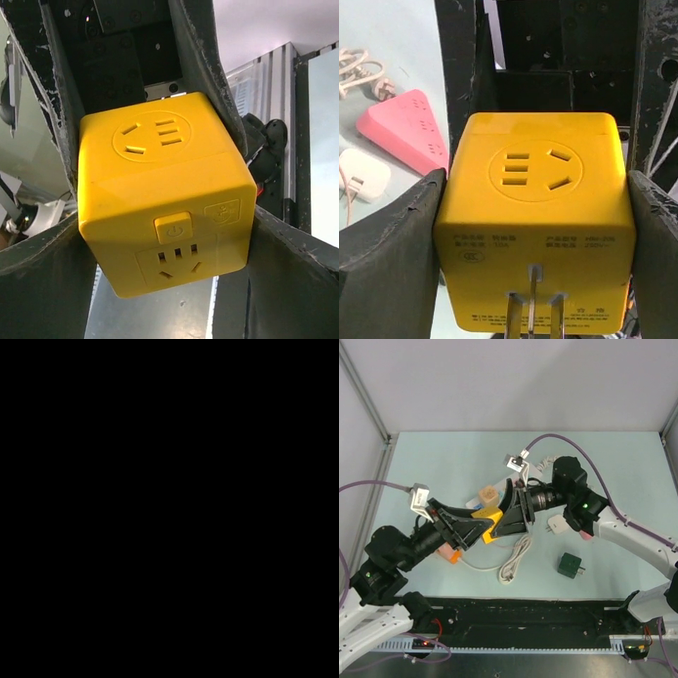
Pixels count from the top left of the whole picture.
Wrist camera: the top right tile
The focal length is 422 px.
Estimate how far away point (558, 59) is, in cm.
21.5
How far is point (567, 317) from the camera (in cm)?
13.8
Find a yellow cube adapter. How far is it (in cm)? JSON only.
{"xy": [532, 218], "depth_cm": 12.0}
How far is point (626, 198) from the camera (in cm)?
12.6
